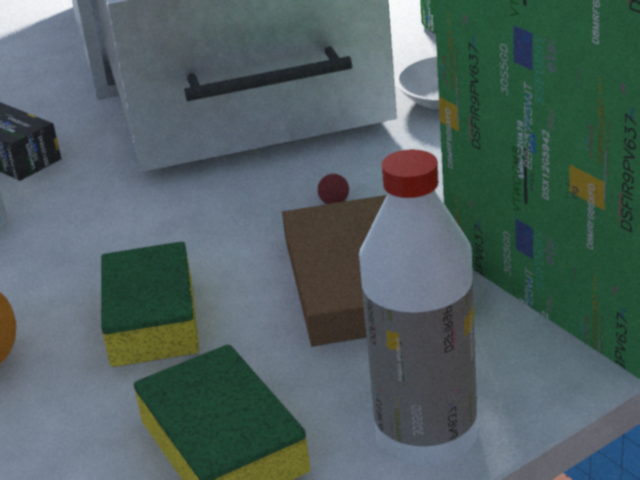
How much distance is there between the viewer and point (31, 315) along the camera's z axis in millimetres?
917

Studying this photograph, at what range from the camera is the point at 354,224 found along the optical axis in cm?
93.1

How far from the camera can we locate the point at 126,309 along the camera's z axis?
0.85 metres

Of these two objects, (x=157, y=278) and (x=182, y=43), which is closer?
(x=157, y=278)

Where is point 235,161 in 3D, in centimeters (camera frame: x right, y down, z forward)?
(-7.3, -6.8, 108.6)

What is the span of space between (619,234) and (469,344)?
0.12 meters

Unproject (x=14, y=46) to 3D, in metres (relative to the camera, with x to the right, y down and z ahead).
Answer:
(-0.326, -0.207, 1.347)

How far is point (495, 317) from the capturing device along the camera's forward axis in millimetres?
863

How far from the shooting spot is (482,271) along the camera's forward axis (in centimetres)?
90.3

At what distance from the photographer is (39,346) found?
0.88 meters

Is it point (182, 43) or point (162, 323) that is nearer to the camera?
point (162, 323)

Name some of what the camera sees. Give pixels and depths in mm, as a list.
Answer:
- ball (333,188): 991 mm

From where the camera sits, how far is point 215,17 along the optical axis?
3.294ft

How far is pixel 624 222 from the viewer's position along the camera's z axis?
2.458 ft

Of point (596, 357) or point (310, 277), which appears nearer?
point (596, 357)

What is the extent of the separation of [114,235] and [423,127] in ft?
0.95

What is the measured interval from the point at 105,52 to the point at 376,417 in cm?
65.4

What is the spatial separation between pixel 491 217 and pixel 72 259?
33.0cm
